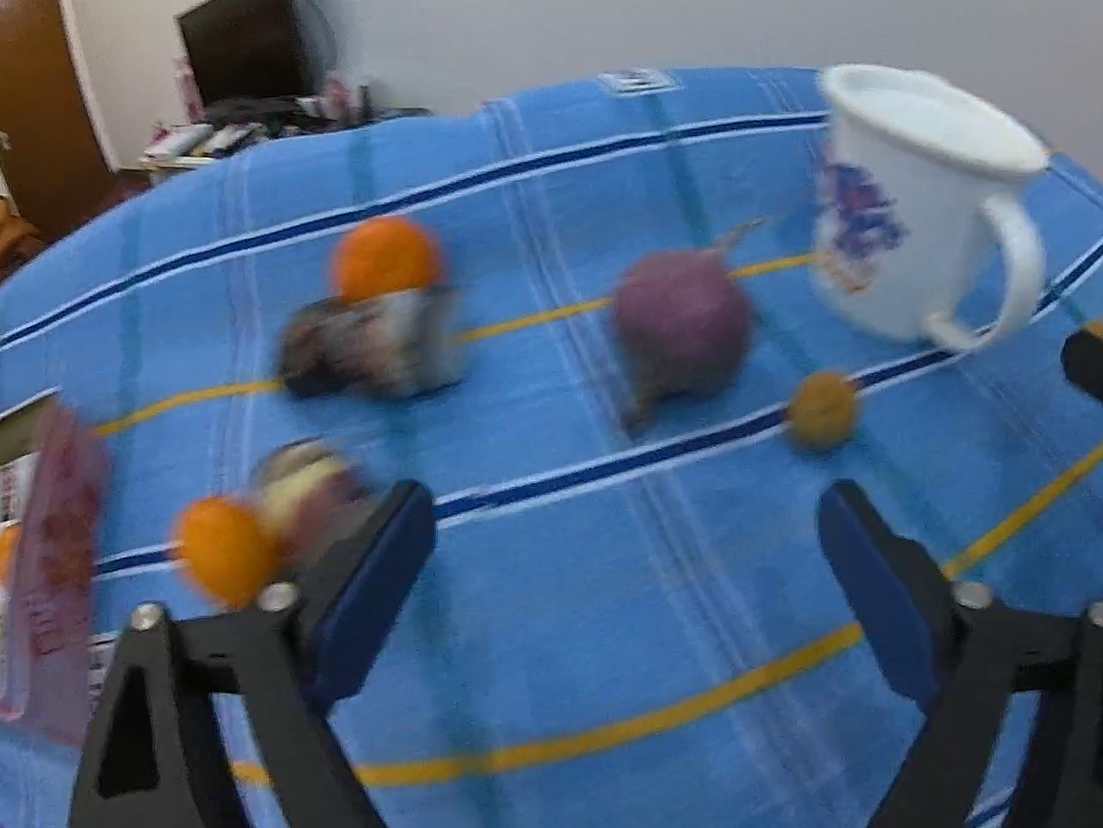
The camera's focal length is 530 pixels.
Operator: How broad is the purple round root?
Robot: 4.8 centimetres
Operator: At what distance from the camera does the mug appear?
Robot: 16.4 centimetres
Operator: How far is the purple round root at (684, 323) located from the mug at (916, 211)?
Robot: 9.5 centimetres
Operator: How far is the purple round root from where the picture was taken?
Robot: 16.2 centimetres
